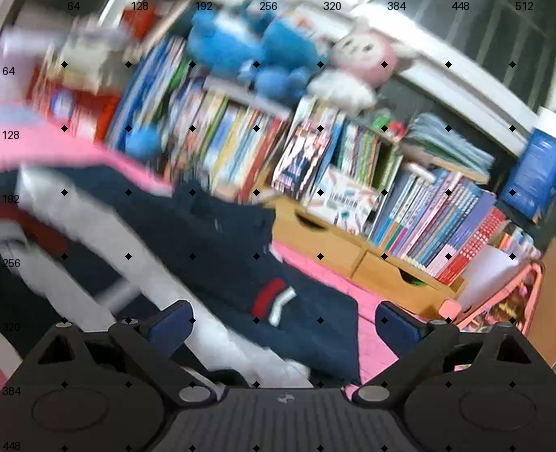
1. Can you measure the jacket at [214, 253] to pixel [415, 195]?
around 416 mm
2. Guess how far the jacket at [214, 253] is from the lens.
around 369 mm
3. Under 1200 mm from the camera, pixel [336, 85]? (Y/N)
Y
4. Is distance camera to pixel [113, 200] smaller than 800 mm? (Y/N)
Y
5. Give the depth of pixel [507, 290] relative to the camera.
around 382 mm
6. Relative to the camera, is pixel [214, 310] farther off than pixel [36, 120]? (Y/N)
N
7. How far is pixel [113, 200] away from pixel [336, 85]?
around 494 mm
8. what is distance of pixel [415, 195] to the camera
around 568 mm
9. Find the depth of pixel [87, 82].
around 484 mm
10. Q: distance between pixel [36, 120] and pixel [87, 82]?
around 213 mm
